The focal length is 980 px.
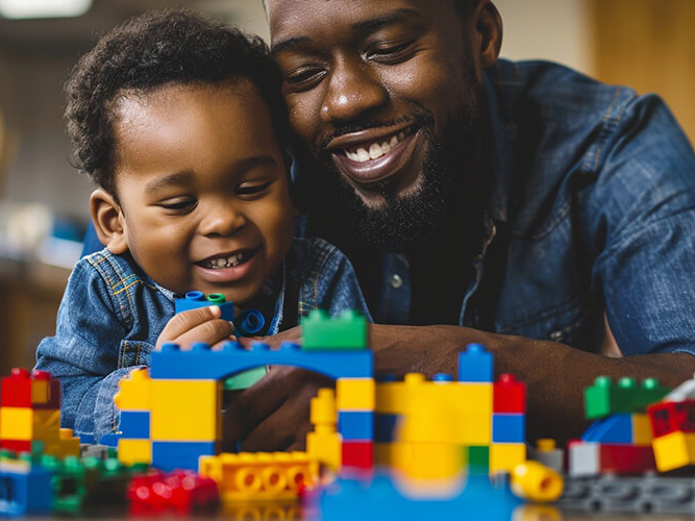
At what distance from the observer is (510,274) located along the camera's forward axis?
1.37 meters

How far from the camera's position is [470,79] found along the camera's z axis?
4.23 feet

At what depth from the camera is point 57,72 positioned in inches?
195

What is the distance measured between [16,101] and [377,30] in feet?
13.7

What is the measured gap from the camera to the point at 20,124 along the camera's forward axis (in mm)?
4934

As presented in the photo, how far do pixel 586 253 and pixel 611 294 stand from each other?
115mm

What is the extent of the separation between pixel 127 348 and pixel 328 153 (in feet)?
1.19

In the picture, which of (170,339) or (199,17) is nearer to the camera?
(170,339)

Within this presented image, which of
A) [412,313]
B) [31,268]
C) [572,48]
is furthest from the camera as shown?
[572,48]

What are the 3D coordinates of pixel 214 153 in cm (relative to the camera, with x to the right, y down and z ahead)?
(-14, -11, 103)

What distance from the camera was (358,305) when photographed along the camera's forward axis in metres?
1.22

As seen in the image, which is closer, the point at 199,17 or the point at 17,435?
the point at 17,435

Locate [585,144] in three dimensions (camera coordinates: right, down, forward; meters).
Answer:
(0.33, -0.16, 1.37)

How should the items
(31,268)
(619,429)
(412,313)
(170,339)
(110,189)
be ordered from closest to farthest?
(619,429), (170,339), (110,189), (412,313), (31,268)

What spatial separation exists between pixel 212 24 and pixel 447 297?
0.49 m

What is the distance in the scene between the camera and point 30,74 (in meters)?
4.98

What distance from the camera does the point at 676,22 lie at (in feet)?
16.3

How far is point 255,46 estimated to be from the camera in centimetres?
119

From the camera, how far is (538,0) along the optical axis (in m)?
5.07

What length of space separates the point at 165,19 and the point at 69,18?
345 cm

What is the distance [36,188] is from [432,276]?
4.02m

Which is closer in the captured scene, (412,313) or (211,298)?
(211,298)

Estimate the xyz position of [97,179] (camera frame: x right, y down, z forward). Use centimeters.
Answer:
(-29, -9, 115)
